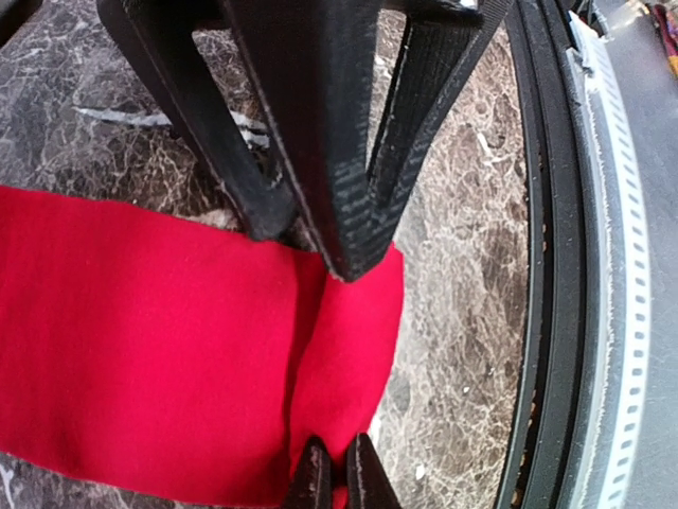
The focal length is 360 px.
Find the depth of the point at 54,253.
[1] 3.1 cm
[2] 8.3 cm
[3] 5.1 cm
[2] 8.3 cm
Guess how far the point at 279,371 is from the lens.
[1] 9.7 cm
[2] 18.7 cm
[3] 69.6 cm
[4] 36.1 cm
[1] 9.7 cm
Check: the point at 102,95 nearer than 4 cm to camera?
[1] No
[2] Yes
[1] No
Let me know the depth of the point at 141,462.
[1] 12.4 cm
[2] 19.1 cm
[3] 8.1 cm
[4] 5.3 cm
[3] 8.1 cm
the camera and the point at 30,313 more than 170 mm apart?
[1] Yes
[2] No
[2] No
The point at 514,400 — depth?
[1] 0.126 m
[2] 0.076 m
[1] 0.126 m
